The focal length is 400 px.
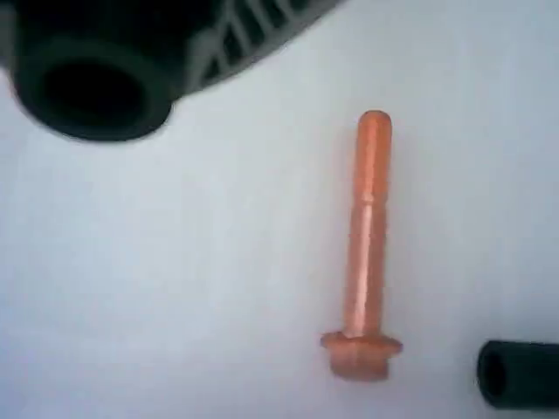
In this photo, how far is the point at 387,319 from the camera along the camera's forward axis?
0.260 metres

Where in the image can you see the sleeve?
[518,374]
